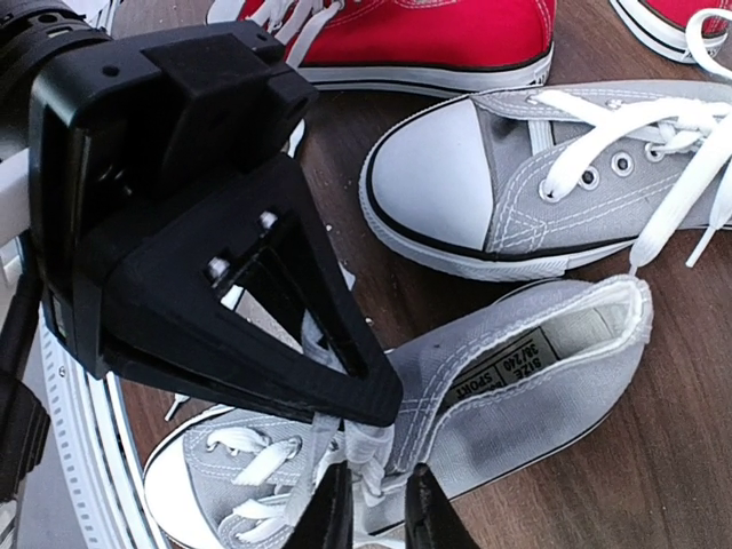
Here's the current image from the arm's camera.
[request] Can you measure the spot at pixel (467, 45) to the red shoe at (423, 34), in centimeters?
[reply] 2.4 centimeters
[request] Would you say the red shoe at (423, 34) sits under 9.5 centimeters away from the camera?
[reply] no
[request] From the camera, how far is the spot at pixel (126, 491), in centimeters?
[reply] 22.0 centimeters
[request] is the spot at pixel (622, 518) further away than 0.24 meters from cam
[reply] no
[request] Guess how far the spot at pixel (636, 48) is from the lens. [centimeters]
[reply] 16.6 centimeters
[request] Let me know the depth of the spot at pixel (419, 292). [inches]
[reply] 7.2 inches
